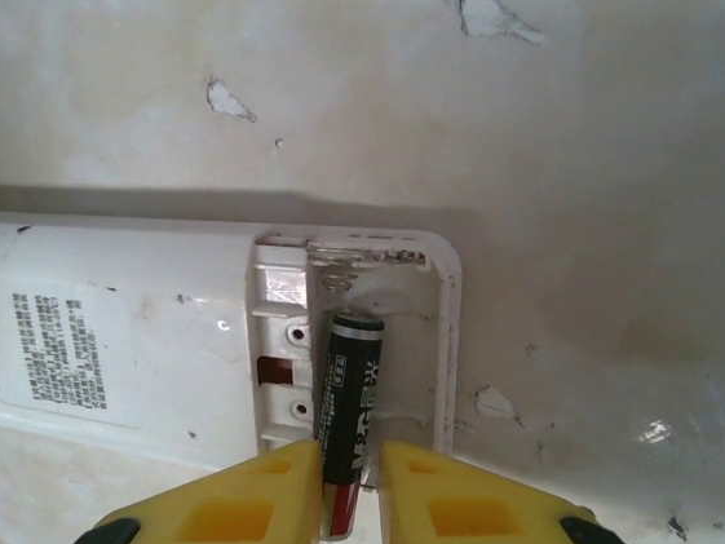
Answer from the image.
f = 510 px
Depth of the white remote at (x=115, y=332) from the viewer? Give it in metres. Round it. Leave out the unit.
0.10

Find the distance between the surface at (x=692, y=151) and the surface at (x=116, y=306). Give it in metres. Round it. Leave out the unit.
0.11

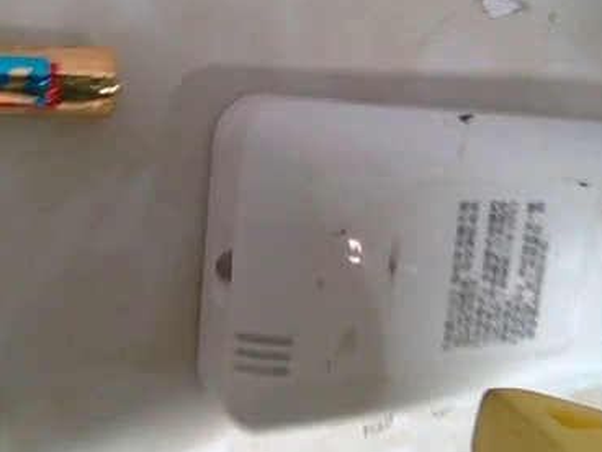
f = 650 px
Depth of the remote control at (x=463, y=259) from the viewer? Give it in metres. Round it. Leave out the unit.
0.11

Find the distance between the surface at (x=4, y=431) and the surface at (x=453, y=27). Give it in metres. Round it. Leave out the unit.
0.10

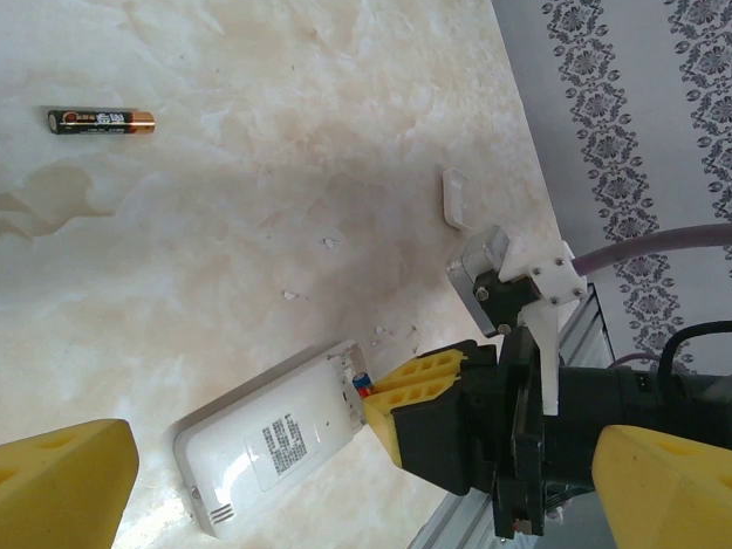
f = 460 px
Depth of the surface at (x=214, y=36) from the viewer? Give it in metres. Round it. Leave out the unit.
0.27

Find the distance between the surface at (x=662, y=405) and the loose battery at (x=102, y=121). Give it in metres. Round it. Leave out the unit.
0.27

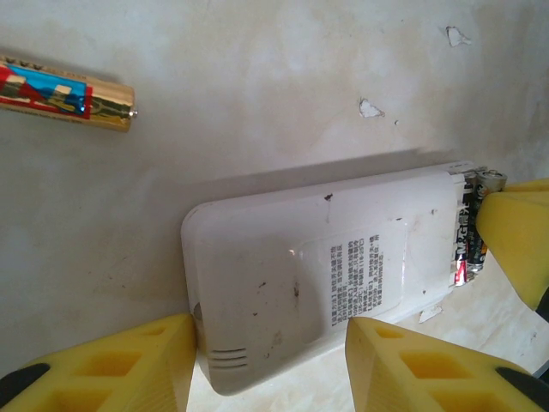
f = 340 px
Depth of the loose gold battery at (x=64, y=93) from the viewer? Give it in metres. Round it. Leave out the unit.
0.07

Find the distance between the surface at (x=268, y=217) and the white remote control at (x=326, y=283). Give it in metres. Round it. Leave out the unit.
0.03

